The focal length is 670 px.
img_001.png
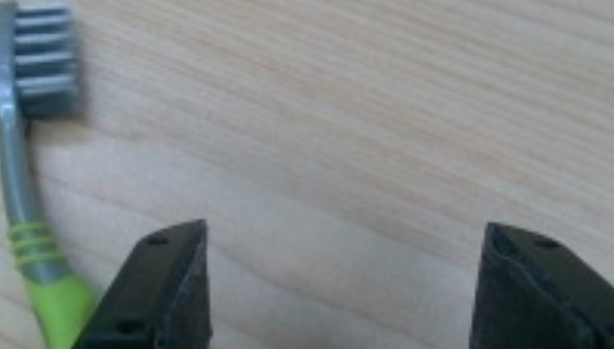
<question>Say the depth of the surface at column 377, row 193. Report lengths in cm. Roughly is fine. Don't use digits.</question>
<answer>fifteen centimetres</answer>
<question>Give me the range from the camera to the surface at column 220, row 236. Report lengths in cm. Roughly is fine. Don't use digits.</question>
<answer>fourteen centimetres</answer>
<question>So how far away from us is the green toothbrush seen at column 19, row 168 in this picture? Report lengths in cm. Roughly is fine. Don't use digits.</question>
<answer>thirteen centimetres</answer>
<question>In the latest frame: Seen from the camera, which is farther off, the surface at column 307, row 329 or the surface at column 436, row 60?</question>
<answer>the surface at column 436, row 60</answer>
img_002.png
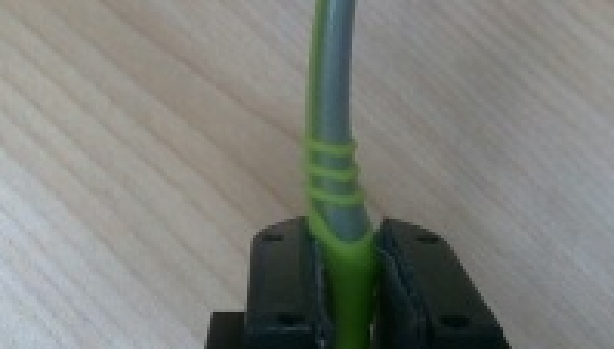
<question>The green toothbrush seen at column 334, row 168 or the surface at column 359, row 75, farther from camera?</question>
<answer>the surface at column 359, row 75</answer>
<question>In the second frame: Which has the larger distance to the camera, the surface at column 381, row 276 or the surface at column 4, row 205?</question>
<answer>the surface at column 4, row 205</answer>
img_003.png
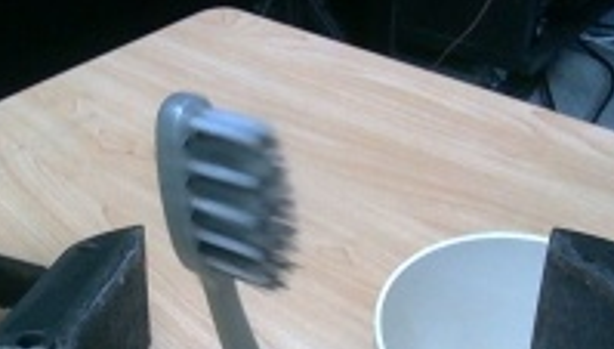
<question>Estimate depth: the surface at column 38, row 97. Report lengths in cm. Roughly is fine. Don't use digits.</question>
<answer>fifty-one centimetres</answer>
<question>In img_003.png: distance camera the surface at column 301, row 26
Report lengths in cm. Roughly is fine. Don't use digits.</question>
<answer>one hundred sixty-three centimetres</answer>
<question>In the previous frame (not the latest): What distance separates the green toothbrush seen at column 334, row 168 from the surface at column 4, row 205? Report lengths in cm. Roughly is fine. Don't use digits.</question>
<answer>eleven centimetres</answer>
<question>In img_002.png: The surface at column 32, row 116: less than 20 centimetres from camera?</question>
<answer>yes</answer>
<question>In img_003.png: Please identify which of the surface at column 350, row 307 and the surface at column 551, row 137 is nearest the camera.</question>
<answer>the surface at column 350, row 307</answer>
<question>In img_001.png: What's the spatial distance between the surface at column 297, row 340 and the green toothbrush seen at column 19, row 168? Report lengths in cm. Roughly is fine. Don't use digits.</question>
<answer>seven centimetres</answer>
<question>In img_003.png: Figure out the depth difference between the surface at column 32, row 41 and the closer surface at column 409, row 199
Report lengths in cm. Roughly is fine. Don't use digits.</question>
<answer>eighty-two centimetres</answer>
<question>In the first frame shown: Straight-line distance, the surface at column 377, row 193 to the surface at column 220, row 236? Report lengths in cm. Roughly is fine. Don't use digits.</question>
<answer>four centimetres</answer>
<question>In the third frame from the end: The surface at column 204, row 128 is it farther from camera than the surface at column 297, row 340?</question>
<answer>yes</answer>
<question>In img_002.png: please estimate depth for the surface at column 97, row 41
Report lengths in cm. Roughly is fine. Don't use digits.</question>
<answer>seventeen centimetres</answer>
